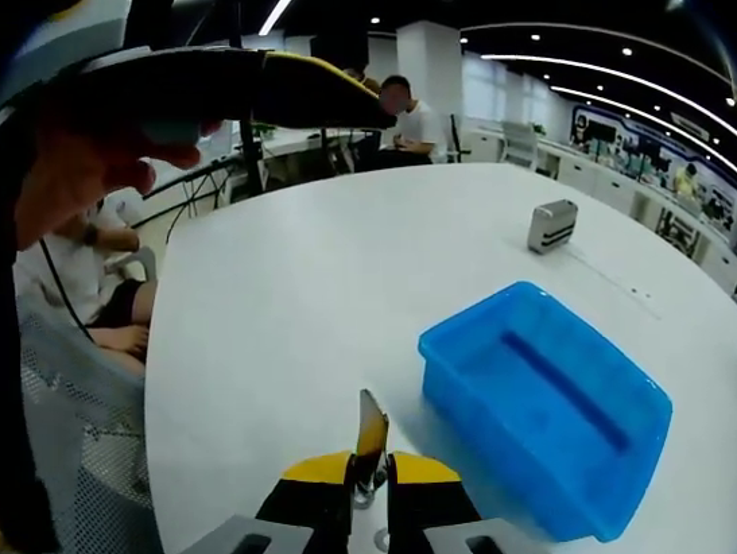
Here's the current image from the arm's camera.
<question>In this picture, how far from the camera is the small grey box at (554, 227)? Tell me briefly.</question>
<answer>34.2 centimetres, roughly.</answer>
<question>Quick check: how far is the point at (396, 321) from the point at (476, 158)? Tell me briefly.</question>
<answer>About 311.2 centimetres apart.</answer>
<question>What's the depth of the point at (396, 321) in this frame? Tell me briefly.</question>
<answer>The point at (396, 321) sits about 25.8 centimetres away.</answer>
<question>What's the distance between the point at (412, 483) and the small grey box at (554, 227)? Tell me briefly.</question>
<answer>Around 39.5 centimetres, point to point.</answer>
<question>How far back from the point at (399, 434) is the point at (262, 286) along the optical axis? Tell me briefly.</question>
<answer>The point at (262, 286) is farther by 15.0 centimetres.</answer>
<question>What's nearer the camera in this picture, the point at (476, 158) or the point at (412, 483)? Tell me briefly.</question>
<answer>The point at (412, 483) sits closer.</answer>
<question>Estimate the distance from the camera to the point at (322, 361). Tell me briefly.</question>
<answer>Around 22.1 centimetres.</answer>
